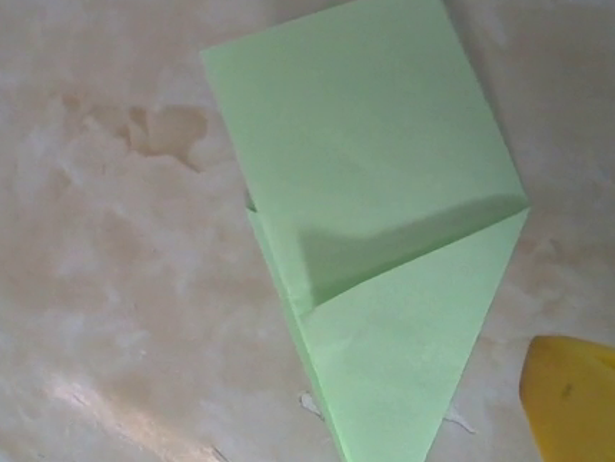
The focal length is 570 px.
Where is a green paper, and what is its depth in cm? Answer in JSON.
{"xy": [388, 193], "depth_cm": 21.7}
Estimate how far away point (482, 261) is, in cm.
21.0
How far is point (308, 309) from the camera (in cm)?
20.5
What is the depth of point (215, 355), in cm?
23.4
